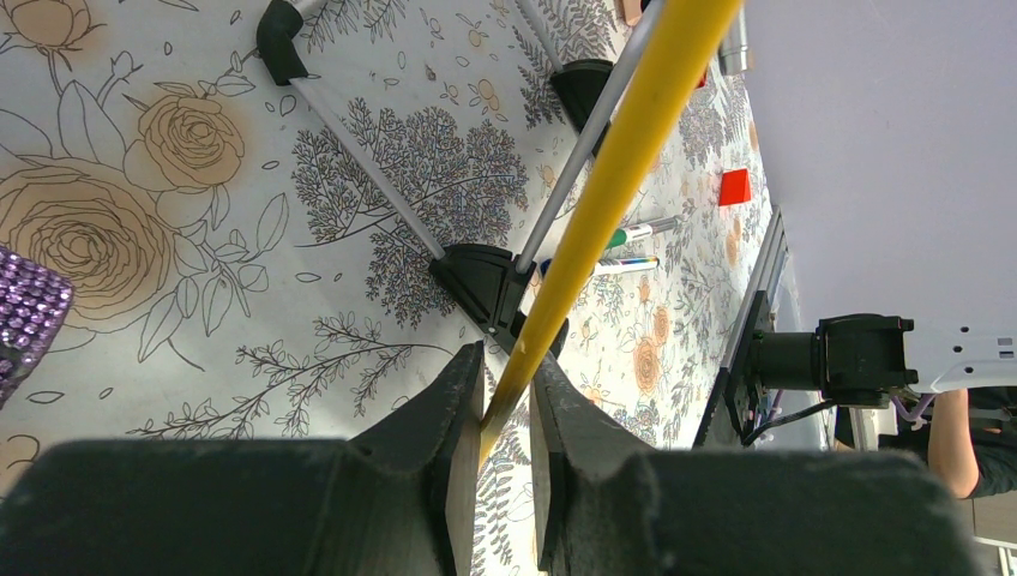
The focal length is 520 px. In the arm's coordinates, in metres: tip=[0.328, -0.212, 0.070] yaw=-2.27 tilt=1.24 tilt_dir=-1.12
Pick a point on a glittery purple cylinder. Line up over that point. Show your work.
Glittery purple cylinder: at (26, 312)
Where the gripper would land: (372, 362)
Offset right in the picture: about -0.100 m
Offset up in the picture: about 0.005 m
Picture right, in the arm's axes = (cos(yaw), sin(yaw)) = (cos(-2.27), sin(-2.27)) = (-0.644, -0.765)
Picture up, in the arm's axes = (-sin(yaw), cos(yaw)) = (0.765, -0.644)
Move = offset right * picture right + offset up * picture up = -0.100 * (-0.644, -0.765) + 0.005 * (0.765, -0.644) = (0.068, 0.073) m
New position = tip + move = (0.328, -0.212) + (0.068, 0.073) = (0.396, -0.139) m
Length of the move = sqrt(0.068^2 + 0.073^2) = 0.100 m
Lined up before moving (within 0.02 m)? 0.100 >= 0.02, so no
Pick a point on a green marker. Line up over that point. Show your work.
Green marker: at (633, 233)
Where the gripper would land: (372, 362)
Offset right in the picture: about 0.201 m
Offset up in the picture: about 0.093 m
Picture right, in the arm's axes = (cos(yaw), sin(yaw)) = (cos(-2.27), sin(-2.27)) = (-0.644, -0.765)
Picture up, in the arm's axes = (-sin(yaw), cos(yaw)) = (0.765, -0.644)
Move = offset right * picture right + offset up * picture up = 0.201 * (-0.644, -0.765) + 0.093 * (0.765, -0.644) = (-0.058, -0.214) m
New position = tip + move = (0.328, -0.212) + (-0.058, -0.214) = (0.270, -0.426) m
Length of the move = sqrt((-0.058)^2 + (-0.214)^2) = 0.222 m
Lined up before moving (within 0.02 m)? 0.222 >= 0.02, so no
